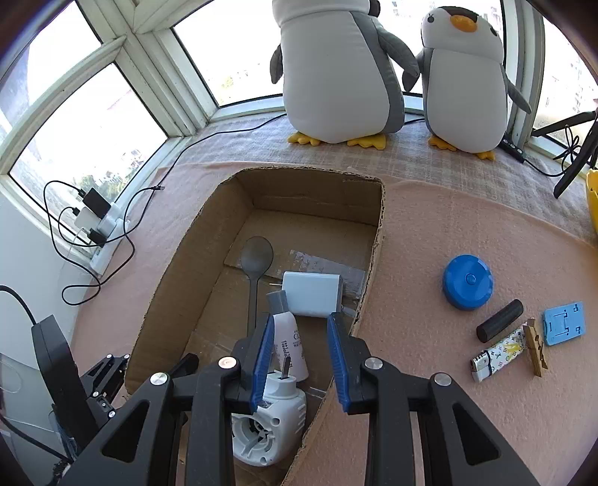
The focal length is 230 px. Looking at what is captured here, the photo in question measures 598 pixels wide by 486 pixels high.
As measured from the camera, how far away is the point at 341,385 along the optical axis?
7.2cm

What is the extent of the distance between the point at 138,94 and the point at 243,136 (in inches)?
13.33

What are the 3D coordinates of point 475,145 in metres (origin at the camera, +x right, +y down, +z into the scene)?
(0.233, -0.152, 0.212)

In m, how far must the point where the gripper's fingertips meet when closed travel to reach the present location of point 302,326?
0.07

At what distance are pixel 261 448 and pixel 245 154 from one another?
399 mm

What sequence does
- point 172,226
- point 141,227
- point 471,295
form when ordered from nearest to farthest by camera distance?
point 471,295 → point 172,226 → point 141,227

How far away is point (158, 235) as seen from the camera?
1.087 feet

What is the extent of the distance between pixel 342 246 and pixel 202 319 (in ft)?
0.54

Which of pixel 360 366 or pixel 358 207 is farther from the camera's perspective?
pixel 358 207

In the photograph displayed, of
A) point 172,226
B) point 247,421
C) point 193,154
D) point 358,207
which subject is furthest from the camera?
point 193,154

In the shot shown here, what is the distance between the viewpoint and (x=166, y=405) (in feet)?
0.18

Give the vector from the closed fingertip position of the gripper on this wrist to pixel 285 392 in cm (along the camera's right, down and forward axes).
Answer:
(-1.1, 5.2, 0.7)

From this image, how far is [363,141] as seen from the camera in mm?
284

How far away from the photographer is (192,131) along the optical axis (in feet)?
1.63

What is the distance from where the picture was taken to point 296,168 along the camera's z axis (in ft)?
0.65

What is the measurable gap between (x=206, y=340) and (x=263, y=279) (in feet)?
0.29

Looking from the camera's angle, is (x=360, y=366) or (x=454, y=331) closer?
(x=360, y=366)

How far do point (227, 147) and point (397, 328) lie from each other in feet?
1.38

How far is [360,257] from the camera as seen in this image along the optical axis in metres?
0.21

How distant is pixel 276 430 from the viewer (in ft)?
0.36

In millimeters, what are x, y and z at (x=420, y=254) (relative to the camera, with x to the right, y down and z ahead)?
(112, -5, 196)

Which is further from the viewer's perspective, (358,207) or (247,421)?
(358,207)

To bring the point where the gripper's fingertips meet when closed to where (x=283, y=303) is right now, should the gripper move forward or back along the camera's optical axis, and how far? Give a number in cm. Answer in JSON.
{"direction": "forward", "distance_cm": 4.4}

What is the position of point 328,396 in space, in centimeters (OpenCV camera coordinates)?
(1.5, 7.5, 11.0)

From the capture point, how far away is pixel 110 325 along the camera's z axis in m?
0.28

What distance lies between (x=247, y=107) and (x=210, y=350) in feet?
1.64

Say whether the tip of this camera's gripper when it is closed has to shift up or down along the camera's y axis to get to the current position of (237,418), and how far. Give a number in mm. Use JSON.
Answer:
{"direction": "down", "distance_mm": 69}
